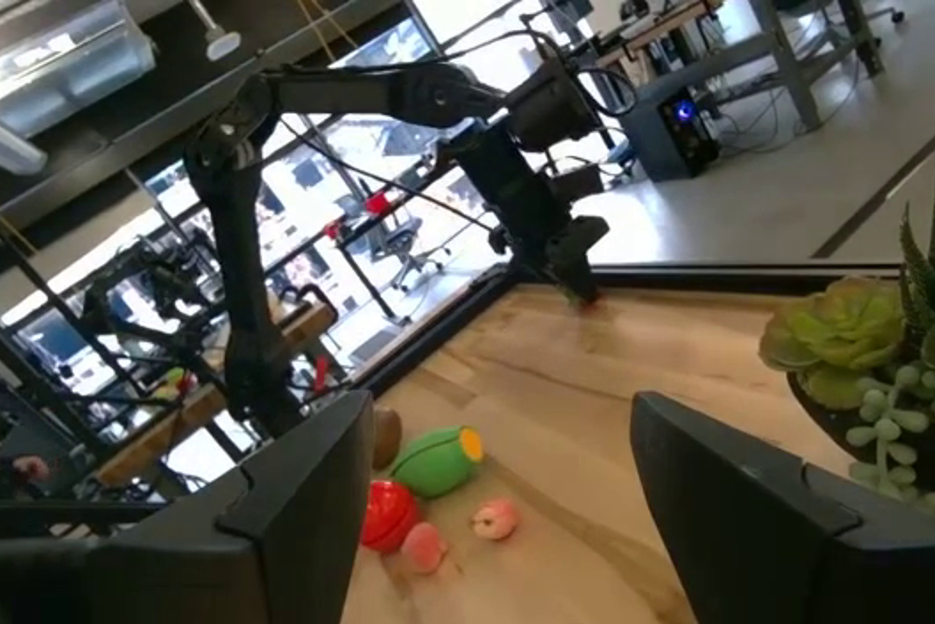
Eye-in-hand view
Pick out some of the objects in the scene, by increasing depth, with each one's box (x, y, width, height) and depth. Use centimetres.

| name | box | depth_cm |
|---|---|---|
| green succulent plant | [846, 365, 84, 137] | 22.3 |
| green succulent plant | [760, 277, 145, 133] | 24.9 |
| pink toy peach | [471, 498, 50, 43] | 39.3 |
| pink toy peach | [400, 523, 48, 51] | 40.4 |
| green toy vegetable | [390, 427, 93, 71] | 45.9 |
| black computer tower | [620, 83, 99, 98] | 351.6 |
| office chair | [377, 218, 73, 74] | 448.6 |

